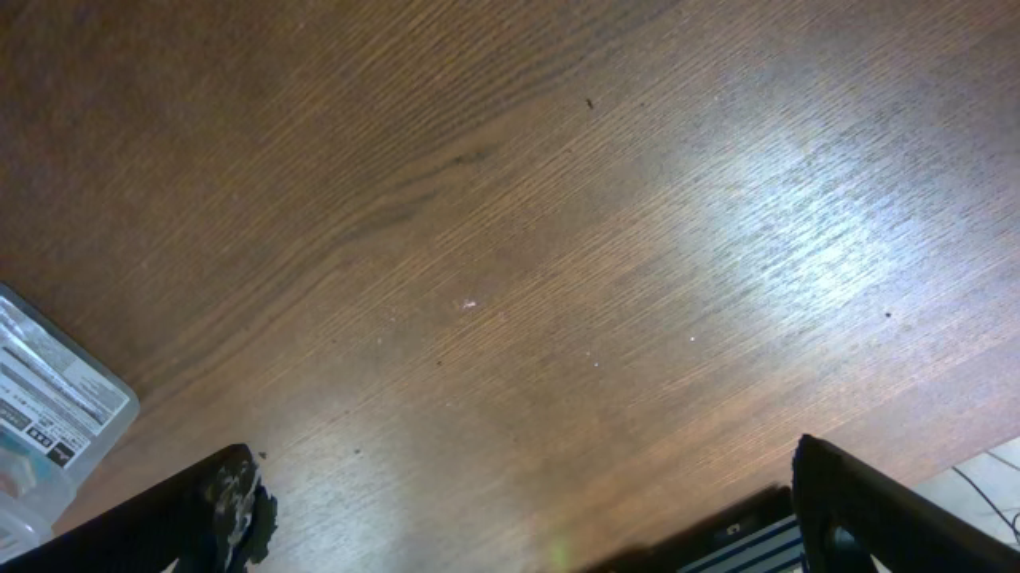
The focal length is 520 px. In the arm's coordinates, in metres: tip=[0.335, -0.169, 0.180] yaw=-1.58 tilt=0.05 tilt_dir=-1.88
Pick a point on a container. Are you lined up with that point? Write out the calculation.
Container: at (69, 405)
Going straight down, the gripper lands at: (491, 195)
Gap right in the picture ≈ -0.220 m
Gap up in the picture ≈ -0.100 m
Picture right, in the arm's axes = (cos(yaw), sin(yaw)) = (cos(-1.58), sin(-1.58)) = (-0.009, -1.000)
Picture up, in the arm's axes = (-sin(yaw), cos(yaw)) = (1.000, -0.009)
Move = gap right · picture right + gap up · picture up = -0.220 · (-0.009, -1.000) + (-0.100) · (1.000, -0.009) = (-0.098, 0.221) m
New position = tip + move = (0.335, -0.169) + (-0.098, 0.221) = (0.237, 0.052) m
Distance to move = √((-0.098)² + 0.221²) = 0.242 m
Lined up (within 0.02 m)? 0.242 ≥ 0.02, so no
